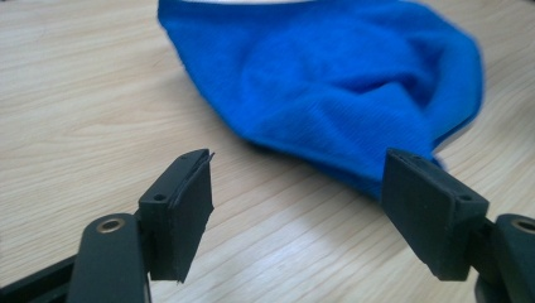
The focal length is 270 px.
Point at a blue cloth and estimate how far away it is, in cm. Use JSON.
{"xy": [337, 78], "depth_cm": 23.6}
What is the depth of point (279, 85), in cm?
22.7
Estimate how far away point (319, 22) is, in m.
0.305
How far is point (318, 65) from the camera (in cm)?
25.2
